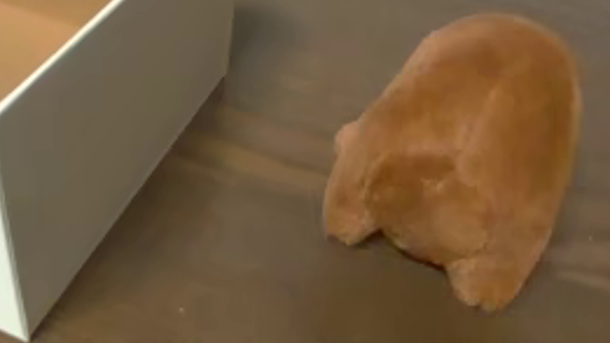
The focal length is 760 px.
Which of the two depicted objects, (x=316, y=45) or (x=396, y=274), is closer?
(x=396, y=274)

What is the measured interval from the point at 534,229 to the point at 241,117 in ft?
0.482

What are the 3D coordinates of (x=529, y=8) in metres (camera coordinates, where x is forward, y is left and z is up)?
(0.488, -0.137, 0.102)

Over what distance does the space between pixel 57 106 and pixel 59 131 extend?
1.1cm

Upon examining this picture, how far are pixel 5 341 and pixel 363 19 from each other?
0.282m

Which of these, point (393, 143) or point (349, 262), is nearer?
point (393, 143)

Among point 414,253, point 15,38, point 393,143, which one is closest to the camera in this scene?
point 393,143

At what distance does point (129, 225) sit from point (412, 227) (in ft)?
0.373

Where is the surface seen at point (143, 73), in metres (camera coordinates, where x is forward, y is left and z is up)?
(0.281, 0.061, 0.037)

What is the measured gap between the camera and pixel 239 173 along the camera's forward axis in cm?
34.3

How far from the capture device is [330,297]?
0.983ft

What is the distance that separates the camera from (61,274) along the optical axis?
0.272 meters

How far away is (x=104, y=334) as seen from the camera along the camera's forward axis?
0.270 m

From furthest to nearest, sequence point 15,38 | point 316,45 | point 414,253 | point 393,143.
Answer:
point 316,45 > point 15,38 > point 414,253 > point 393,143

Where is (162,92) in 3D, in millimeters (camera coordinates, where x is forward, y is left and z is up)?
(309, 59, 33)

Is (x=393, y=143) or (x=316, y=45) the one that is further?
(x=316, y=45)

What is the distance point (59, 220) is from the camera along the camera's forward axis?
25.2cm

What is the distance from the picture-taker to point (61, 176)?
24.2 cm

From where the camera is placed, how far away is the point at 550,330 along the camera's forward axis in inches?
12.00

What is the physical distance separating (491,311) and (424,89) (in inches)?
3.64

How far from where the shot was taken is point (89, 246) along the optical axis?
11.38 inches

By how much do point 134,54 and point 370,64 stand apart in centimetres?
18.3

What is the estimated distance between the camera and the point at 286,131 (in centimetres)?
36.8
